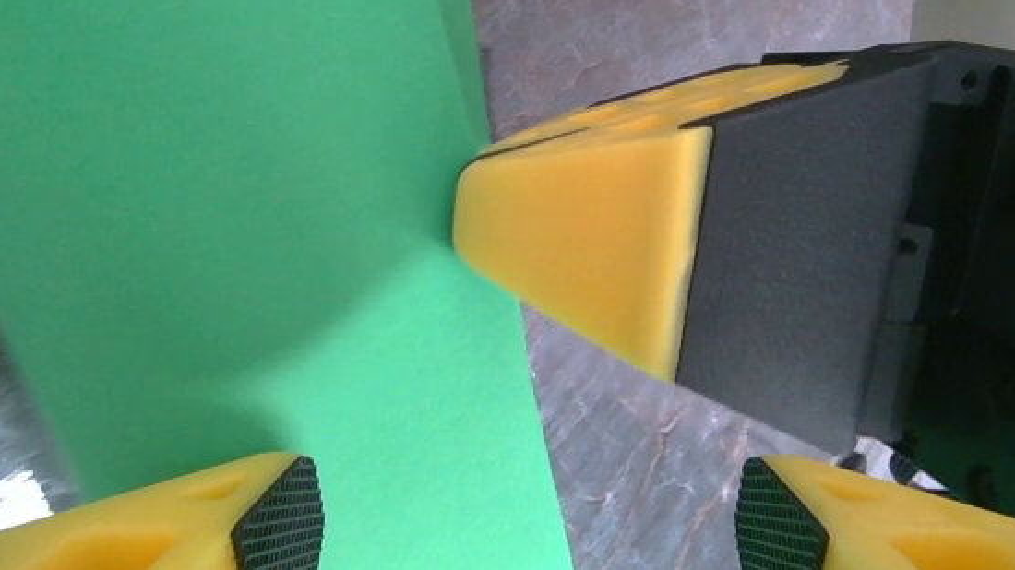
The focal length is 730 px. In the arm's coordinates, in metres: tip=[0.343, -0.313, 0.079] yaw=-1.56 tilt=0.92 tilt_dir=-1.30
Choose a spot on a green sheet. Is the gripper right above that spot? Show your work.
Green sheet: pixel (209, 93)
Spot straight below the gripper: (273, 367)
Offset right in the image ≈ -0.004 m
Offset up in the image ≈ 0.049 m
Image right, in the arm's axes = (cos(yaw), sin(yaw)) = (cos(-1.56), sin(-1.56)) = (0.011, -1.000)
Image up, in the arm's axes = (-sin(yaw), cos(yaw)) = (1.000, 0.011)
Move = offset right × image right + offset up × image up = -0.004 × (0.011, -1.000) + 0.049 × (1.000, 0.011) = (0.049, 0.005) m
Target = tip + move = (0.343, -0.313) + (0.049, 0.005) = (0.392, -0.308) m
Distance to move = √(0.049² + 0.005²) = 0.049 m
Lined up (within 0.02 m)? 0.049 ≥ 0.02, so no
